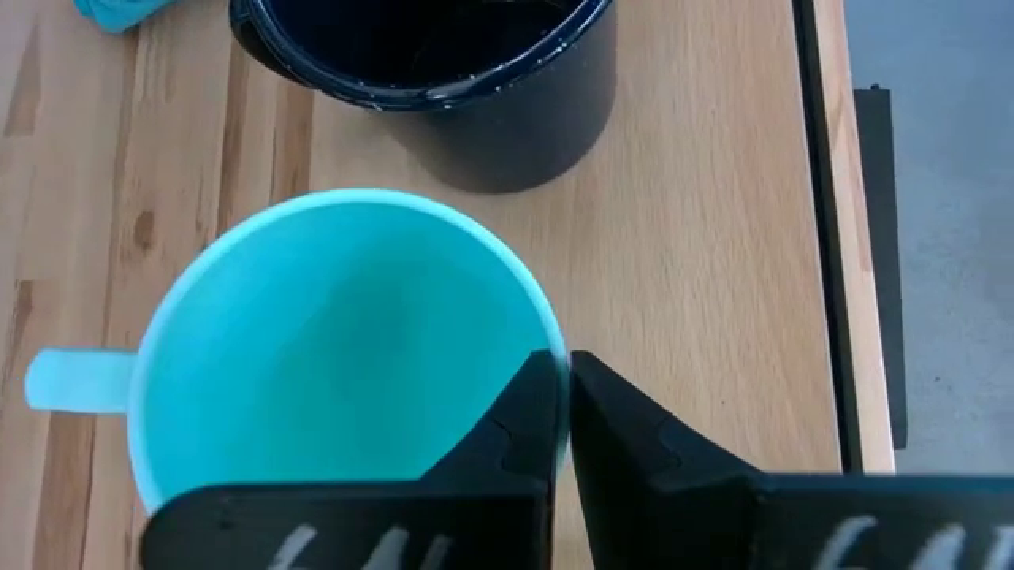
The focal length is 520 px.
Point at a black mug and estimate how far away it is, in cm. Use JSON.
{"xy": [484, 73], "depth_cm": 11.1}
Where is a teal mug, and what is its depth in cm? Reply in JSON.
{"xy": [350, 325], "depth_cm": 13.8}
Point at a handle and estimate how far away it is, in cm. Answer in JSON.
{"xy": [75, 379], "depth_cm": 9.7}
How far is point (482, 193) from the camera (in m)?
0.199
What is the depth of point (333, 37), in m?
0.149
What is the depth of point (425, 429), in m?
0.142
